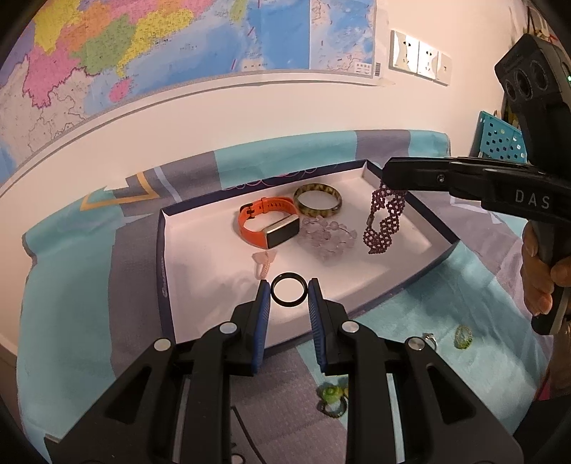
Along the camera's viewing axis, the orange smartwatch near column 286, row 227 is 9 inches out.
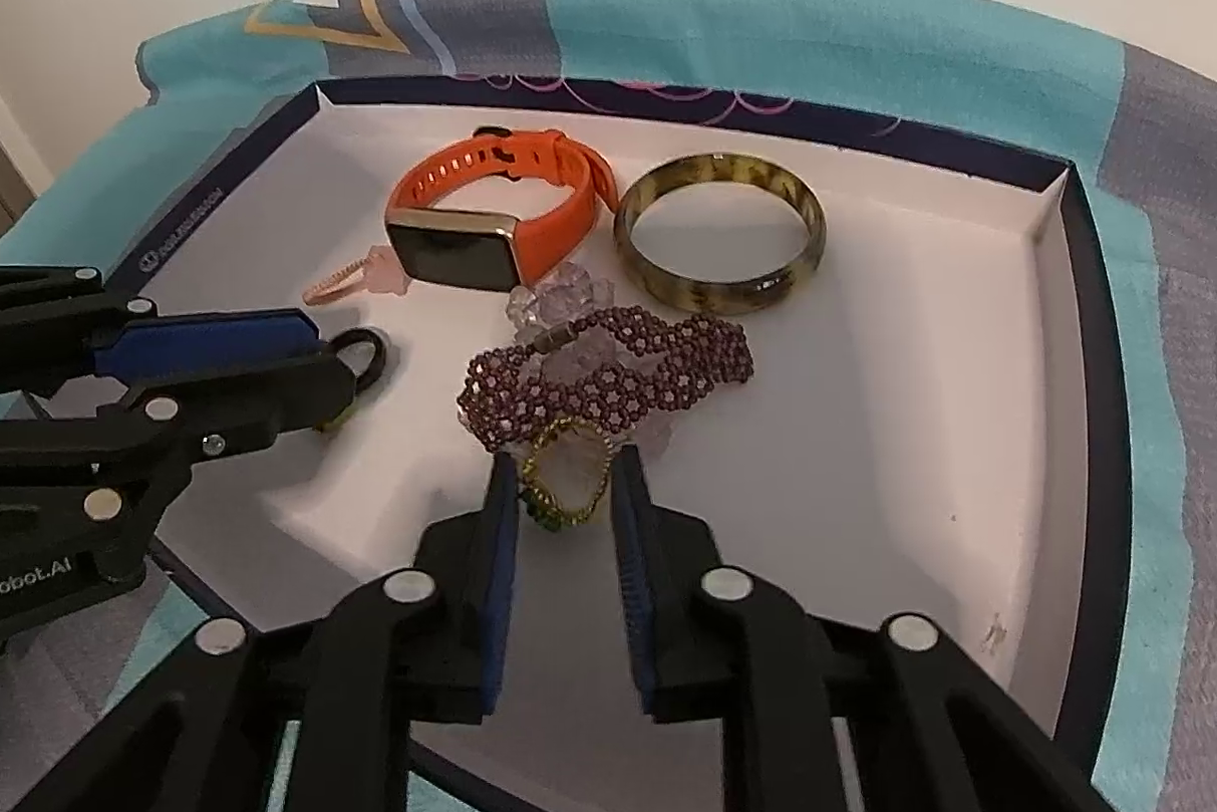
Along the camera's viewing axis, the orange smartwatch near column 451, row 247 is 7 inches out.
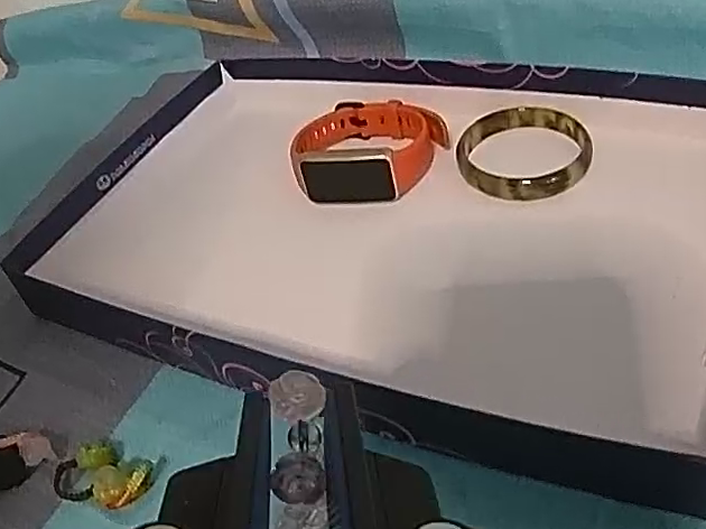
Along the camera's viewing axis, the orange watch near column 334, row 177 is 12 inches out.
